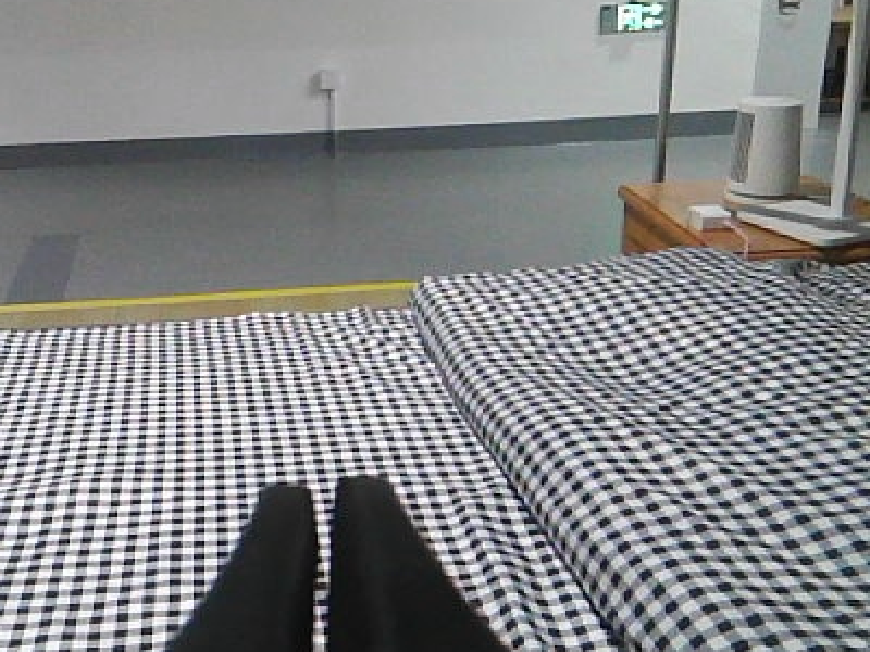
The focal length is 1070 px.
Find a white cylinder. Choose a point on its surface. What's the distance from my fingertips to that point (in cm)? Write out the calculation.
Where the fingertips would meet: at (328, 557), depth ≈ 12.0 cm
White cylinder: at (766, 157), depth ≈ 196.7 cm
Ahead = object depth - fingertip depth = 196.7 - 12.0 = 184.7 cm
Right of the fingertips ≈ 79.8 cm
Down from the fingertips ≈ -27.0 cm
Total distance = √(ahead² + right² + down²) = √(184.7² + 79.8² + (-27.0)²) = 203.0 cm
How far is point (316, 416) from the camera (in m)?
1.224
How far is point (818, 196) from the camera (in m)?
1.974
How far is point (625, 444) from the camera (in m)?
0.988
